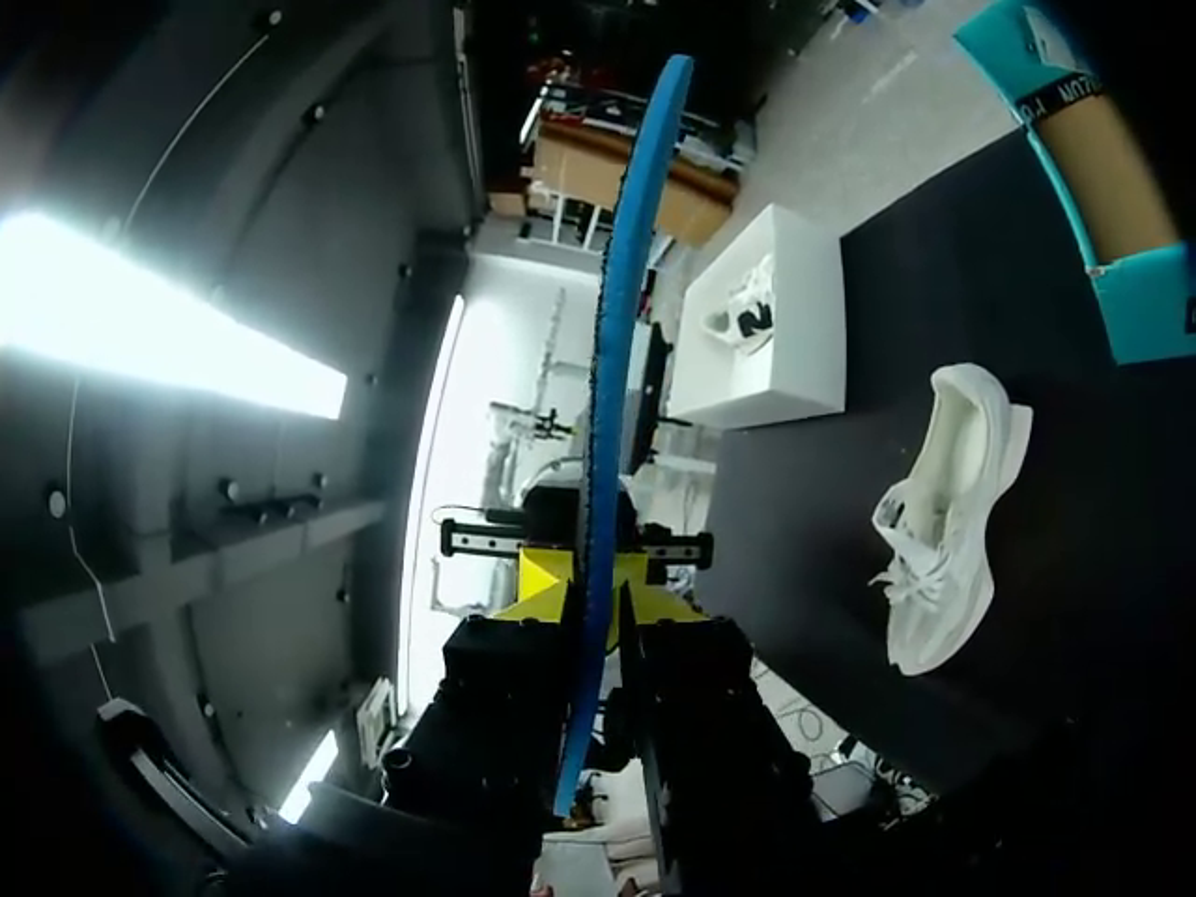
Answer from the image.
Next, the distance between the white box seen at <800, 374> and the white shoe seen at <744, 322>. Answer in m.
0.269 meters
